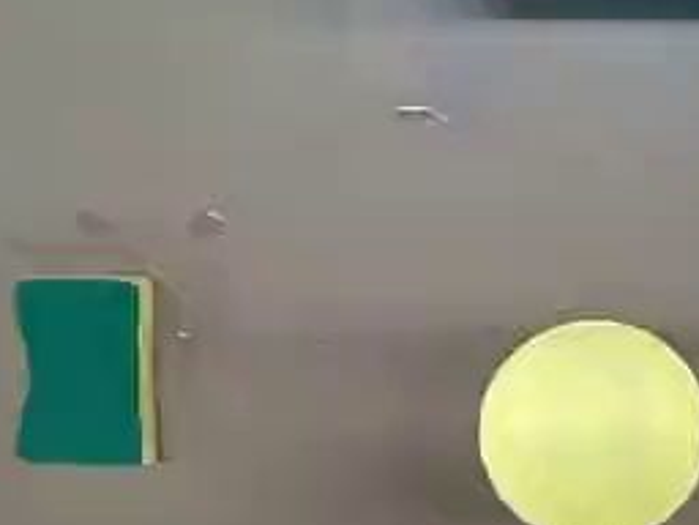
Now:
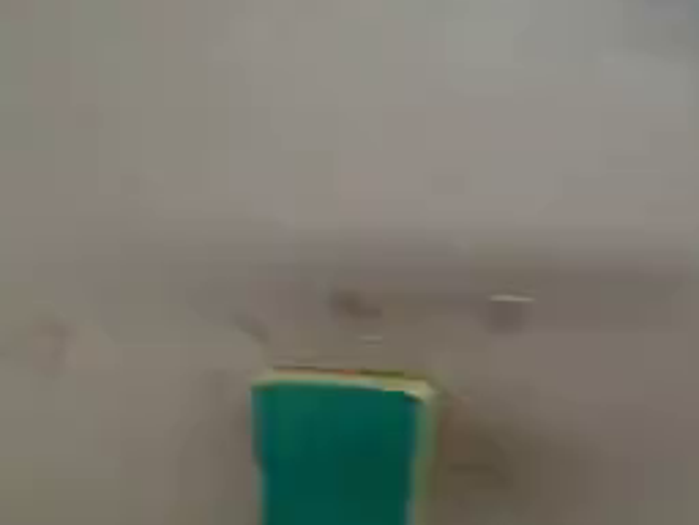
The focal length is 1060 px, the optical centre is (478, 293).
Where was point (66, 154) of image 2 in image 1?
out of view
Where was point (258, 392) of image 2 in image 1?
[21, 287]
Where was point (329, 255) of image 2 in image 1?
[70, 187]
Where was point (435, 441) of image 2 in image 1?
[154, 316]
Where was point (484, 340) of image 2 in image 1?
[187, 242]
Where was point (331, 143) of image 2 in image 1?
[64, 105]
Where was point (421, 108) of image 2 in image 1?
[126, 75]
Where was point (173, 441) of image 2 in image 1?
out of view
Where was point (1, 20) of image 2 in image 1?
out of view
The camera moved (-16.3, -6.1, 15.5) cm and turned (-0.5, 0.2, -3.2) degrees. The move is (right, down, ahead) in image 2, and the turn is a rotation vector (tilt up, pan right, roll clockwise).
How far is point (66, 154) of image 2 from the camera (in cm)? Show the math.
In image 1: out of view, so can't triangulate
Estimated depth ≈ 42.2 cm
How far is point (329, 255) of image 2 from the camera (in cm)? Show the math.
In image 1: (70, 187)
Lens distortion: small
With the camera's turn undone = (70, 187) rotated by (0.5, -0.2, 3.2) degrees = (72, 155)
Parallax in x = 72 − 329 = -257 px
Pixels from centre = 72 − 478 = -406 px
Depth = (focal length × move right − pixels from centre × move ahead) ÷ parallax = (1060 × (-16.3) − (-406) × 15.5) ÷ (-257) = (-17278 − (-6293)) ÷ (-257) = -10985 ÷ (-257) = 42.7 cm
